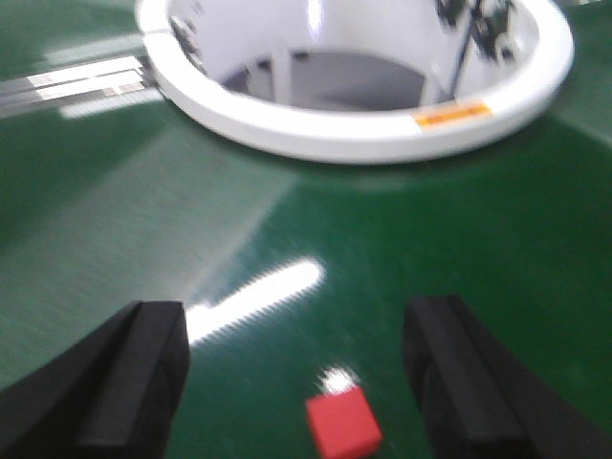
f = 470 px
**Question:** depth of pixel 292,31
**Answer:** roughly 1010 mm

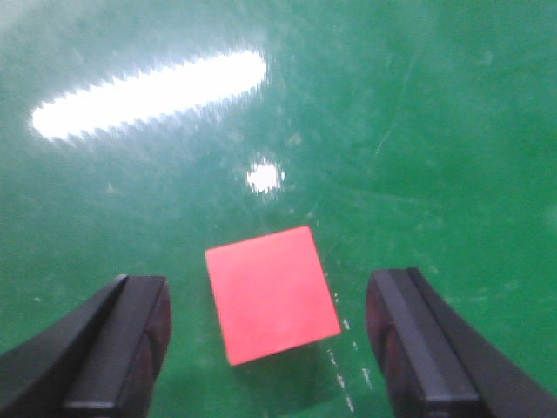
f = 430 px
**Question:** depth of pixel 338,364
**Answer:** roughly 167 mm

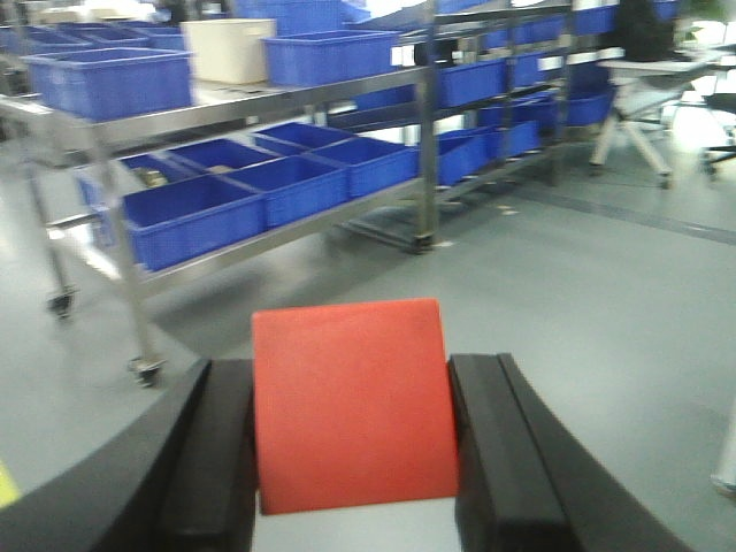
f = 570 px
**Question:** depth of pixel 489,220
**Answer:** roughly 3130 mm

